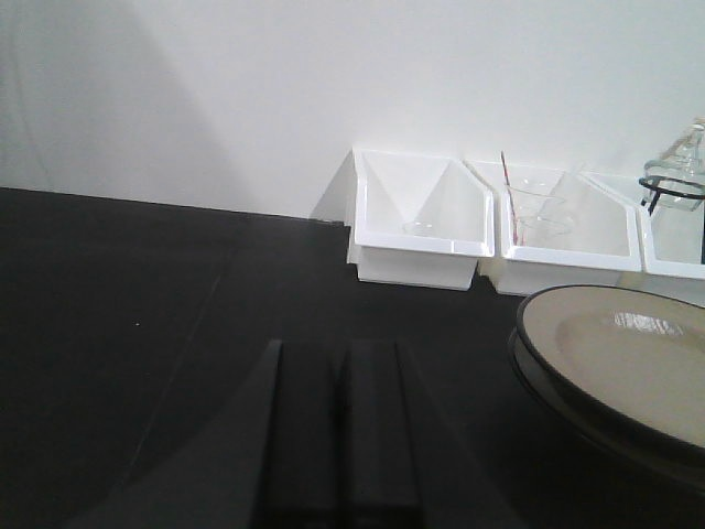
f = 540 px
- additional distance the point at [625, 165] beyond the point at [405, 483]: 72.2 centimeters
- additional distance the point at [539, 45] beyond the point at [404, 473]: 65.9 centimeters
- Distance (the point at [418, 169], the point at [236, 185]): 26.7 centimeters
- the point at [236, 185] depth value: 80.4 centimeters
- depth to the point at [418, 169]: 78.6 centimeters
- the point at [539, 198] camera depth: 79.1 centimeters
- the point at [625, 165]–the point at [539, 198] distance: 13.4 centimeters
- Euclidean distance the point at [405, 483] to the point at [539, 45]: 76.9 centimeters
